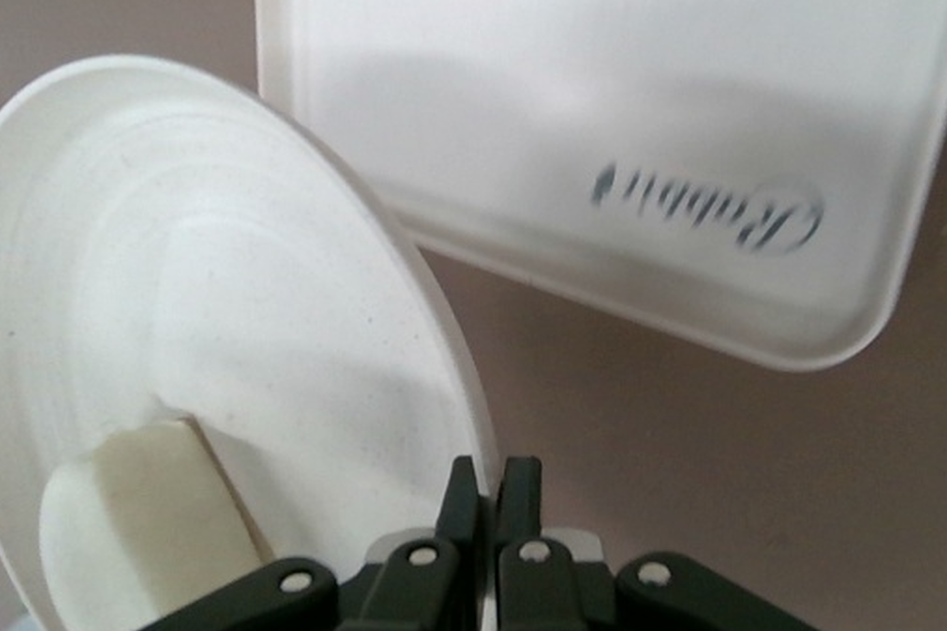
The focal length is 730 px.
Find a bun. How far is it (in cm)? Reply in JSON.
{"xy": [148, 519], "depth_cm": 18.8}
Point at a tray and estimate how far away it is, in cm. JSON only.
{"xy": [690, 25], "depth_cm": 25.3}
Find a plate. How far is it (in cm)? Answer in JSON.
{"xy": [223, 267], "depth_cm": 19.5}
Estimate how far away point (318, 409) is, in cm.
19.2
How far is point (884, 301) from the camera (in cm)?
23.6
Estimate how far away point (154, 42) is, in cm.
43.1
